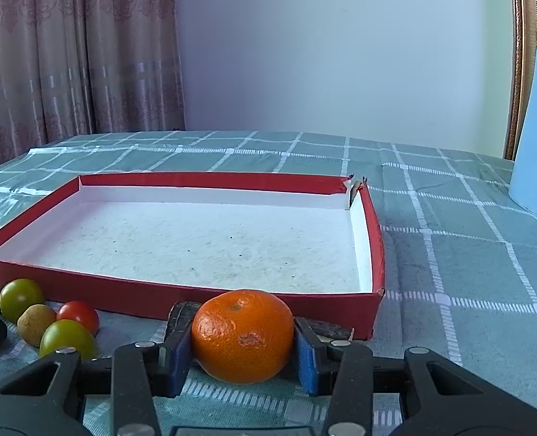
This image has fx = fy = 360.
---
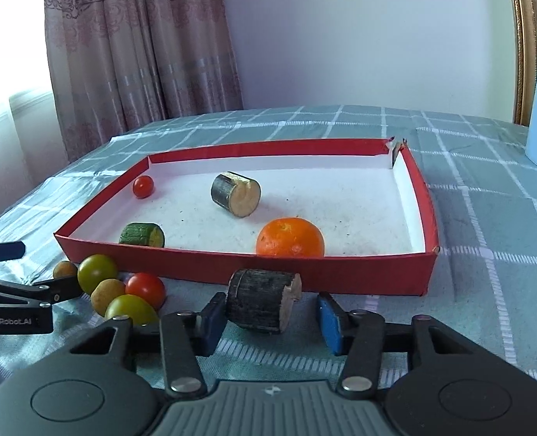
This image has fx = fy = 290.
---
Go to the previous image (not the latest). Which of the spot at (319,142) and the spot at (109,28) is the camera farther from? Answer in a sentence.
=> The spot at (109,28) is more distant.
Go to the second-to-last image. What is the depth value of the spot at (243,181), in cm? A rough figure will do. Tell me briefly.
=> Estimated at 38 cm.
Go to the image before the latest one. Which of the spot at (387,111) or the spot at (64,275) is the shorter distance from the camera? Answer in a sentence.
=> The spot at (64,275) sits closer.
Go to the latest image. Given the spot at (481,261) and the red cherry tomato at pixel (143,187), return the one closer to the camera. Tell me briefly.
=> Going with the spot at (481,261).
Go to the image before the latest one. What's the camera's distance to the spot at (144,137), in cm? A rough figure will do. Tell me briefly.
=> About 74 cm from the camera.
